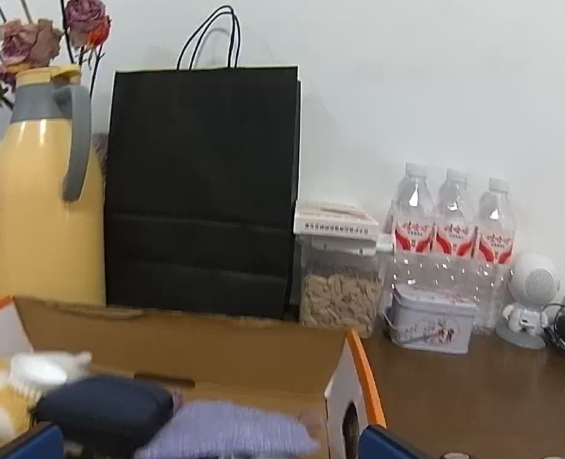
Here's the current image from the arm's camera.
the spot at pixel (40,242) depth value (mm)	447
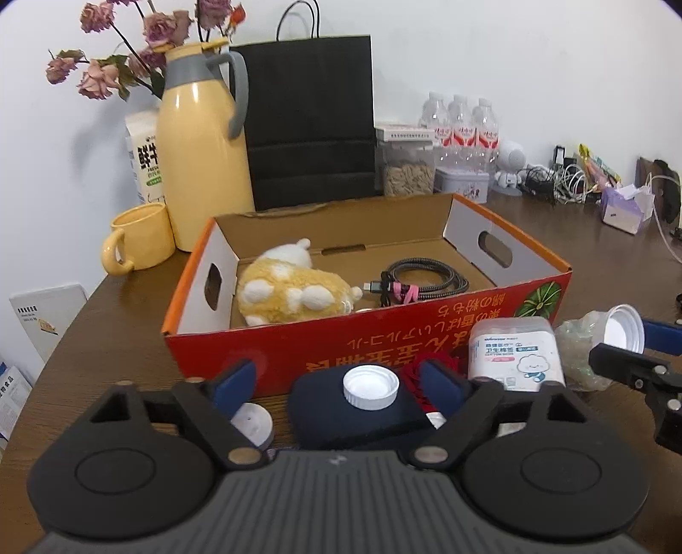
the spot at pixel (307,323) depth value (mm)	188
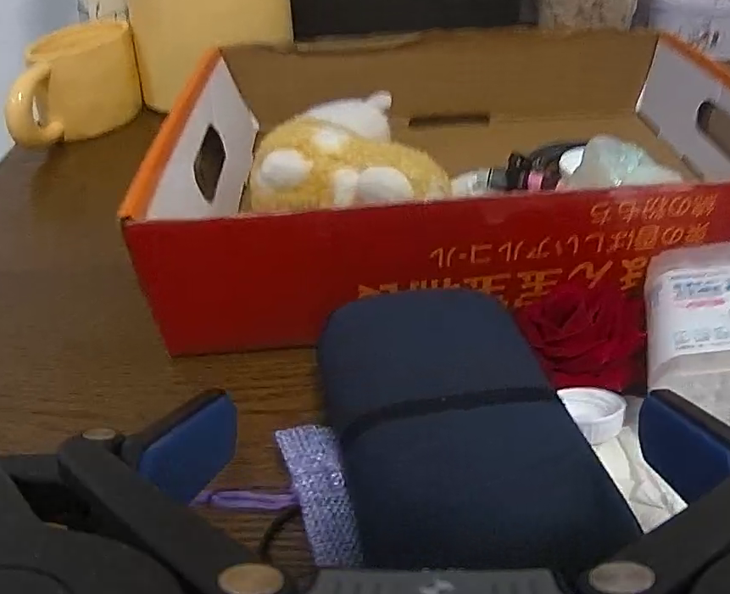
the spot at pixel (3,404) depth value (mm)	256
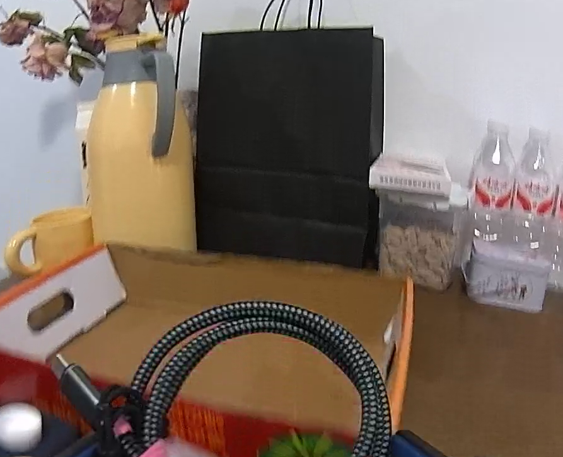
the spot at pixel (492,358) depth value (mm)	418
